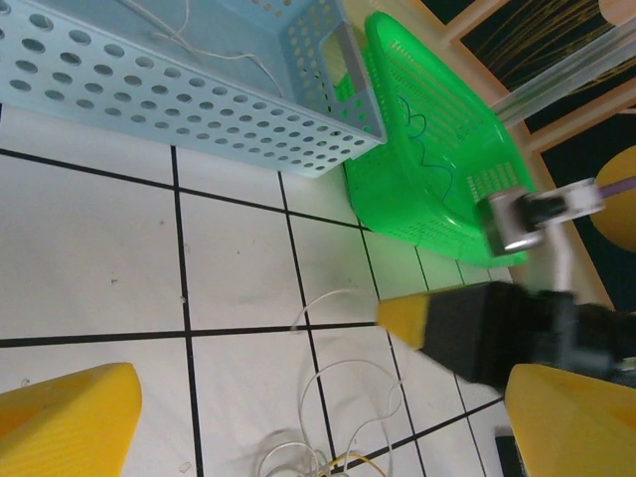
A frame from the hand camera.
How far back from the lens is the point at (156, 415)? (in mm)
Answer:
~205 mm
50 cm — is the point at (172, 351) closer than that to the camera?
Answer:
Yes
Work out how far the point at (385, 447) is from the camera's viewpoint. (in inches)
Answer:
~12.2 in
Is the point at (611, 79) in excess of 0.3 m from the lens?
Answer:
Yes
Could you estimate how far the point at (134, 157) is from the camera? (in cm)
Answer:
~25.7 cm
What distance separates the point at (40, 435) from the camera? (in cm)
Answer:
~6.2 cm
